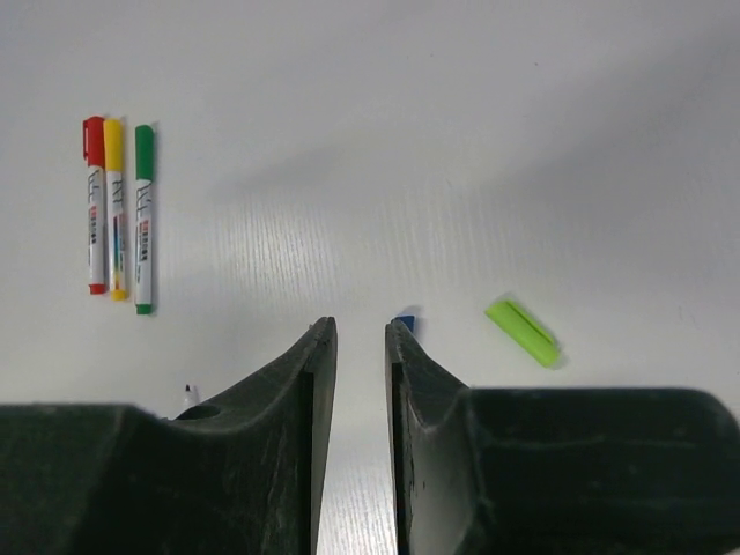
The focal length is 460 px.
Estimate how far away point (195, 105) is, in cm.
33.1
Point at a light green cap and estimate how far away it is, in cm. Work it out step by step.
Location: (523, 330)
Endpoints: (494, 302), (560, 361)
Size in the image = √((560 - 494)² + (361 - 302)²) = 89 px
Real size ≈ 4.4 cm
Depth = focal length · real size / size in the image = 460 · 4.4 / 89 = 22.7 cm
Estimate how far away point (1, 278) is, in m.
0.39
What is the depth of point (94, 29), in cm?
37.6
